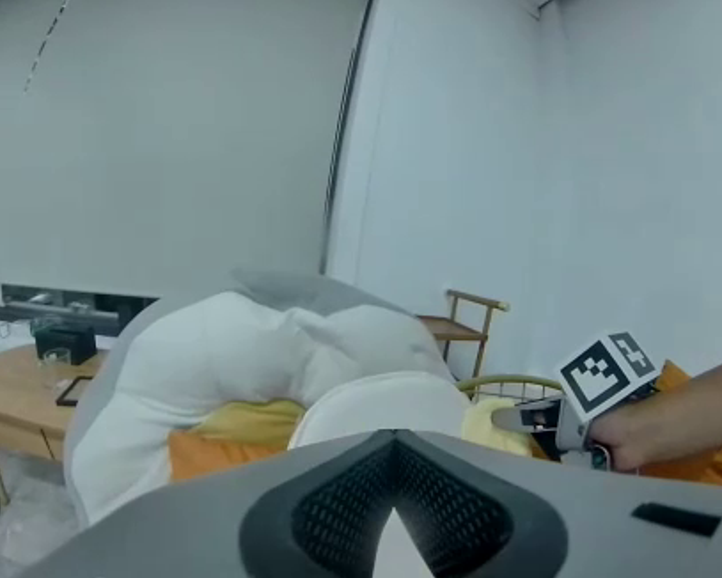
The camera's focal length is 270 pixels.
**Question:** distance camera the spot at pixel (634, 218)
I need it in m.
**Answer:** 0.771 metres

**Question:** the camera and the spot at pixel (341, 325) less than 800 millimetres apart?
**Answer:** yes

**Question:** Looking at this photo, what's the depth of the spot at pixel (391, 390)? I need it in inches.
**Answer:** 11.8 inches

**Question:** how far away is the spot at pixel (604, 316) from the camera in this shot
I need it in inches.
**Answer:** 35.5 inches

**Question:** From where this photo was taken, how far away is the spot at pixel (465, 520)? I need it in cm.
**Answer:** 6.1 centimetres

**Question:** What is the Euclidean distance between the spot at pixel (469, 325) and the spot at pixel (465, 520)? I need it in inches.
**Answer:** 47.2 inches

